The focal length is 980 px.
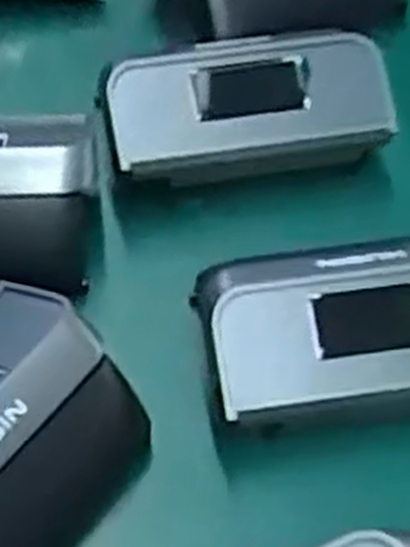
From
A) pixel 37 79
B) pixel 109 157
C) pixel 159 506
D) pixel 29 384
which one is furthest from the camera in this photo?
pixel 37 79

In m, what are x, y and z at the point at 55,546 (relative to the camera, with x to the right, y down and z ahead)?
(-0.032, 0.058, 0.205)

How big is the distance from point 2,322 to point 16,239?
33 mm

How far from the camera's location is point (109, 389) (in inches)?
8.26

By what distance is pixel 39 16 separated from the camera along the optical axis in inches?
12.50

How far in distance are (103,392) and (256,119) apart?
0.091 m

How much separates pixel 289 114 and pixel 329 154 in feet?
0.051

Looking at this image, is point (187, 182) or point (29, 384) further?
point (187, 182)

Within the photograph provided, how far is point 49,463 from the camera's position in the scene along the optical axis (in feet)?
0.655

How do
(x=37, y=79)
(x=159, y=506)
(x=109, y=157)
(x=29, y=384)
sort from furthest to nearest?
(x=37, y=79) > (x=109, y=157) > (x=159, y=506) > (x=29, y=384)

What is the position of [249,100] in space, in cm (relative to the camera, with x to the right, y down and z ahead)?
(1.1, -4.4, 26.3)

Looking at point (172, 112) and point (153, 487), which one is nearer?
point (153, 487)

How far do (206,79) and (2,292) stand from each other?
83mm

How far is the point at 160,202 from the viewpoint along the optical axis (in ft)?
0.853

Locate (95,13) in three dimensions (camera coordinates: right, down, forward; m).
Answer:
(-0.035, -0.082, 0.320)

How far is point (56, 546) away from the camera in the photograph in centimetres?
20.5

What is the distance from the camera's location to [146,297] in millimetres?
249

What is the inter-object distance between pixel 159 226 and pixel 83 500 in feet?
0.263

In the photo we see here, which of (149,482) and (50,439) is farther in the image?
(149,482)

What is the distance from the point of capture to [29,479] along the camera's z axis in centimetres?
19.6

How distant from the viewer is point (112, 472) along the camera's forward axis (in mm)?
216

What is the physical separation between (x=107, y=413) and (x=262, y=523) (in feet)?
0.141

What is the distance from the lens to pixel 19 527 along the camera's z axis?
0.643ft
